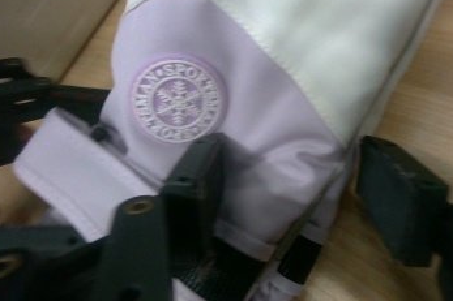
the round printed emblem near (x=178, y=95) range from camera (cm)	9.9
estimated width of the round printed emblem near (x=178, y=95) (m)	0.033
